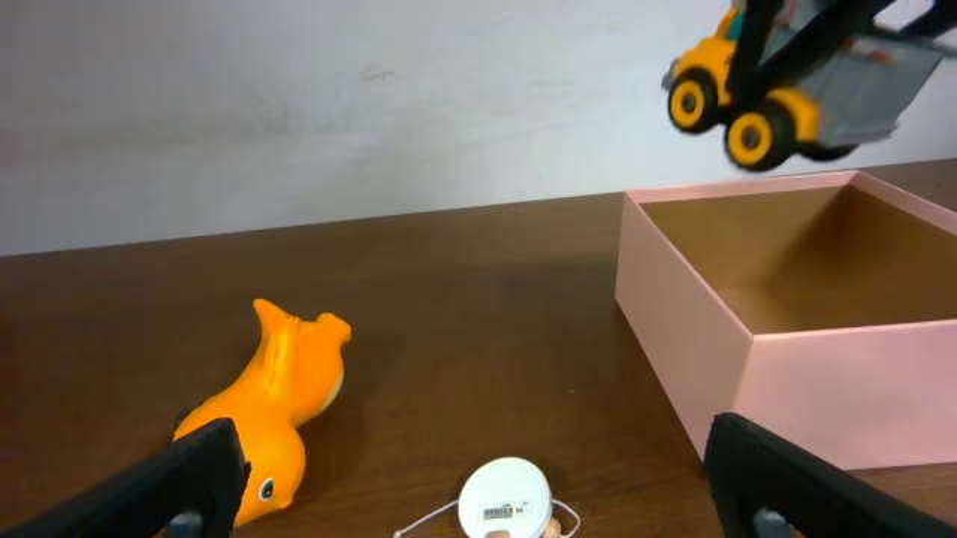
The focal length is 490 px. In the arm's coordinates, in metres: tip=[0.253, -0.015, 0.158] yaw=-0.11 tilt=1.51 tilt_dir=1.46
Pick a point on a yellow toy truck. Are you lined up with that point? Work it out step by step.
Yellow toy truck: at (778, 87)
Going straight down, the gripper lands: below the picture
Error right in the picture: about 0.135 m
Error up in the picture: about 0.161 m
Picture right, in the arm's axes = (cos(yaw), sin(yaw)) = (cos(-0.11), sin(-0.11)) = (0.994, -0.110)
Picture up, in the arm's axes = (-sin(yaw), cos(yaw)) = (0.110, 0.994)
Move = error right * picture right + error up * picture up = 0.135 * (0.994, -0.110) + 0.161 * (0.110, 0.994) = (0.152, 0.145) m
Target = tip + move = (0.253, -0.015) + (0.152, 0.145) = (0.405, 0.130) m
Length of the move = sqrt(0.152^2 + 0.145^2) = 0.210 m
Lined up (within 0.02 m)? 0.210 >= 0.02, so no
